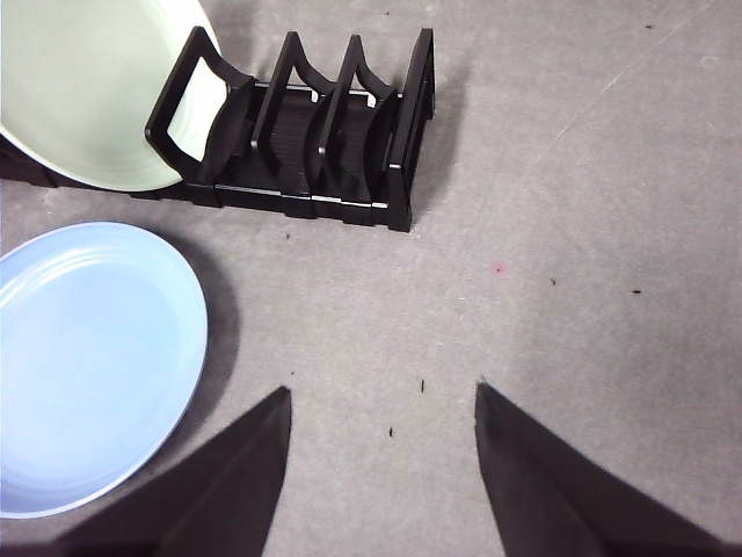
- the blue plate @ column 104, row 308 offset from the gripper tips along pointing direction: 23.7 cm
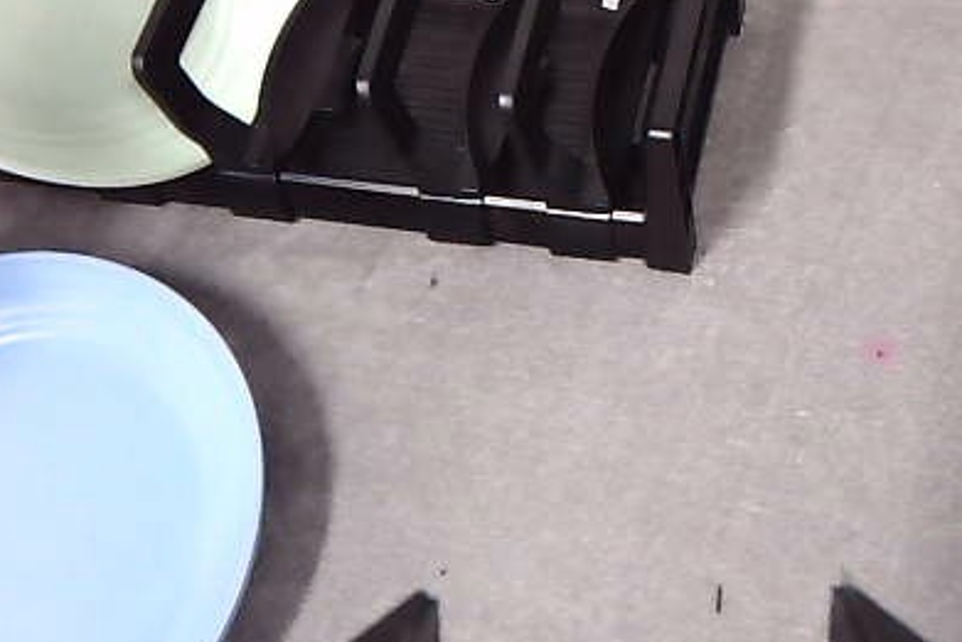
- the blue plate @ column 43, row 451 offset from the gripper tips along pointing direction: 23.3 cm
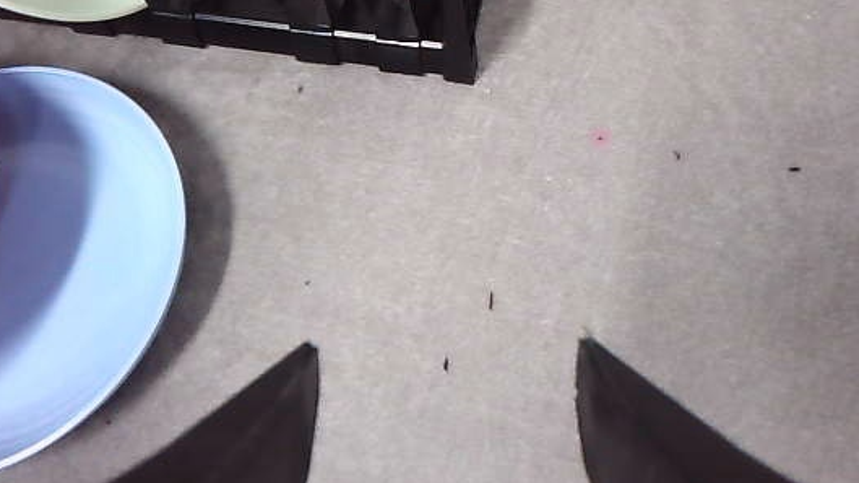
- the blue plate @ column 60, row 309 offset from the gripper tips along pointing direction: 19.5 cm
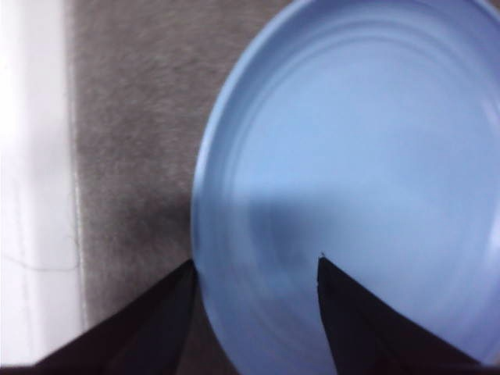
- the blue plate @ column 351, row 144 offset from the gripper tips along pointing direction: 4.7 cm
